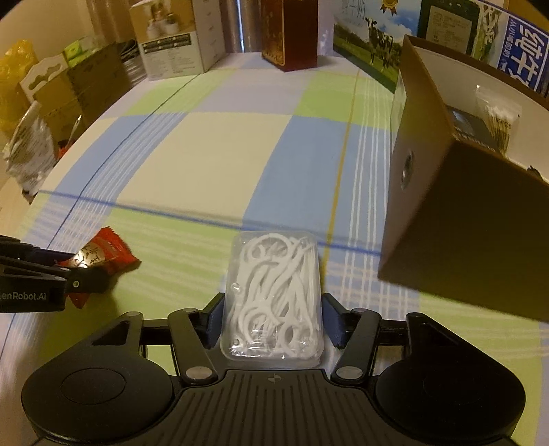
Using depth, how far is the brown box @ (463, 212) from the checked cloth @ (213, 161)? About 22.7cm.
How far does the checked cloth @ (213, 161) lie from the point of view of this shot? About 25.2cm.
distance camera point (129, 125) About 32.1cm.
